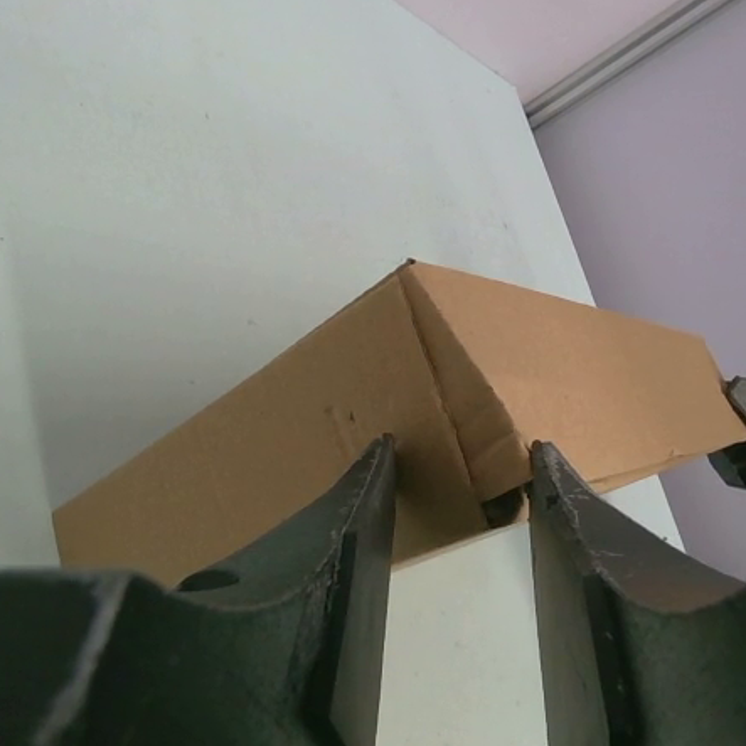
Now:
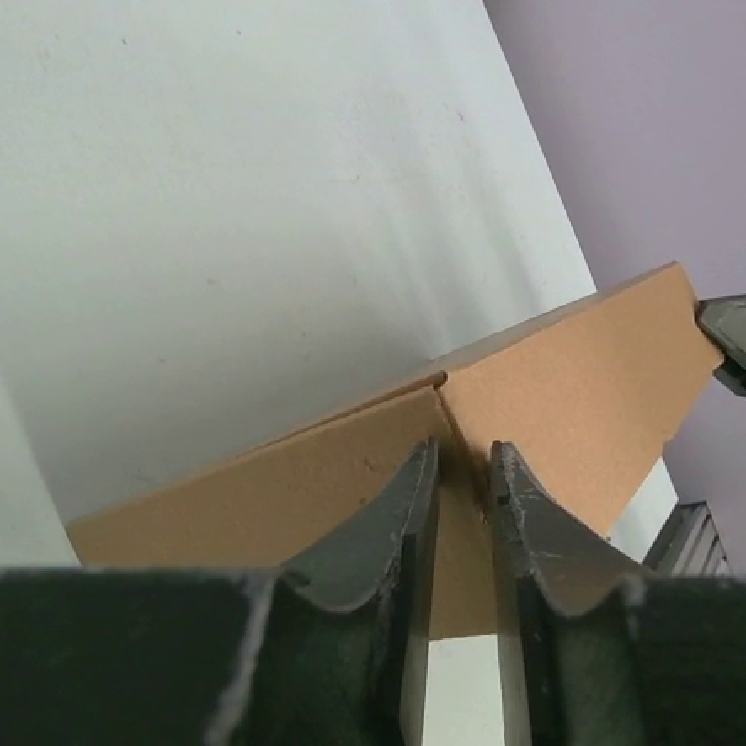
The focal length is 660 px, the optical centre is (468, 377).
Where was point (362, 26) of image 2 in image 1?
[421, 138]
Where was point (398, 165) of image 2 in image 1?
[441, 256]
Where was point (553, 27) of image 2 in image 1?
[598, 162]
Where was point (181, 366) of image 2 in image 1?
[208, 391]
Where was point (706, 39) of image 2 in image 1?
[741, 175]
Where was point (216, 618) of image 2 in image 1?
on the gripper
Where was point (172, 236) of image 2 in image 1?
[220, 277]
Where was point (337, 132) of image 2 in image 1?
[387, 218]
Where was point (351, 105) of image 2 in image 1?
[402, 198]
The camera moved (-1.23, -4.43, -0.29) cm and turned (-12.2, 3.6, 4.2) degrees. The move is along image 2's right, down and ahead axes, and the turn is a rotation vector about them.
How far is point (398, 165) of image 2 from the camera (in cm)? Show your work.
Same point in image 1: (441, 256)
Lens distortion: small
Without the rotation = (441, 256) rotated by (12.2, -3.6, -4.2) degrees = (381, 106)
Shift in y = 106 - 165 = -59 px
Pixels from centre = 106 - 377 = -271 px
Depth = (focal length * move down - pixels from centre * move ahead) / shift = (660 * (-4.43) - (-271) * (-0.29)) / (-59) = (-2923.8 - 78.59) / (-59) = -3002.39 / (-59) = 50.9 cm
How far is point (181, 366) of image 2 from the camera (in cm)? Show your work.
Same point in image 1: (208, 391)
Lens distortion: small
Without the rotation = (208, 391) rotated by (12.2, -3.6, -4.2) degrees = (151, 269)
Shift in y = 269 - 366 = -97 px
Pixels from centre = 269 - 377 = -108 px
Depth = (focal length * move down - pixels from centre * move ahead) / shift = (660 * (-4.43) - (-108) * (-0.29)) / (-97) = (-2923.8 - 31.32) / (-97) = -2955.12 / (-97) = 30.5 cm
